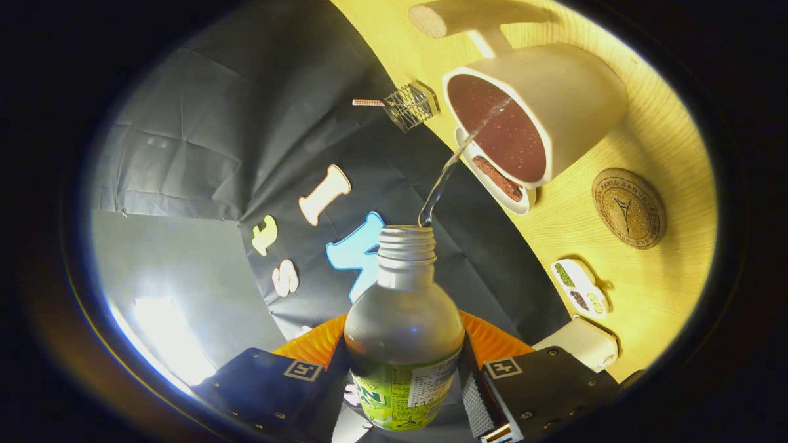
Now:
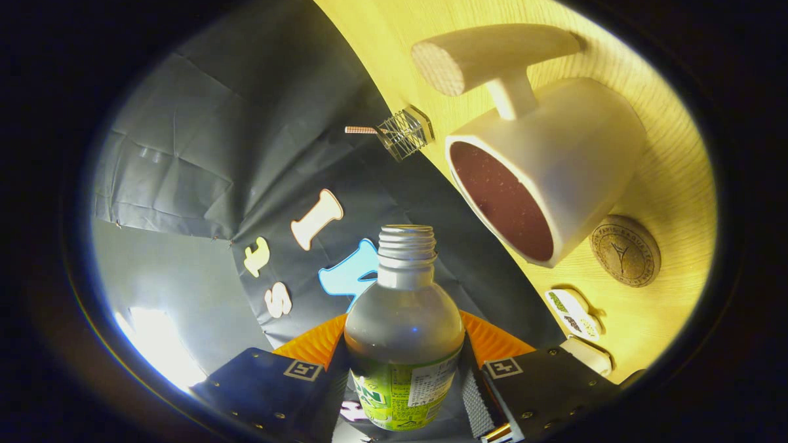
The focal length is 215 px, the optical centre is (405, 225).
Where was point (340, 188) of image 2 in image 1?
[348, 163]
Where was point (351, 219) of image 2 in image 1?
[358, 193]
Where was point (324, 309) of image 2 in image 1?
[331, 285]
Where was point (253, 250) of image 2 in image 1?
[261, 229]
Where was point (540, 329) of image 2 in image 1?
[545, 309]
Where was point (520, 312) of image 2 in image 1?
[525, 288]
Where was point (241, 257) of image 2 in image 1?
[249, 236]
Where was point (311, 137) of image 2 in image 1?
[318, 116]
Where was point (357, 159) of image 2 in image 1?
[364, 136]
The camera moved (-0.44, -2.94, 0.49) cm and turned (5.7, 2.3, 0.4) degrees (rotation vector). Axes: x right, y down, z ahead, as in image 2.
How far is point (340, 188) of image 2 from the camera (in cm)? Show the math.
Match in image 1: (348, 163)
Lens distortion: too large to triangulate
Depth: about 81.7 cm
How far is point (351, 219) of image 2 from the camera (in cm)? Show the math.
Match in image 1: (358, 193)
Lens distortion: small
Corrected for the turn = (358, 193) rotated by (-5.7, -2.3, -0.4) degrees = (349, 215)
Shift in y = 215 - 219 = -4 px, too small to triangulate
Depth: about 76.5 cm
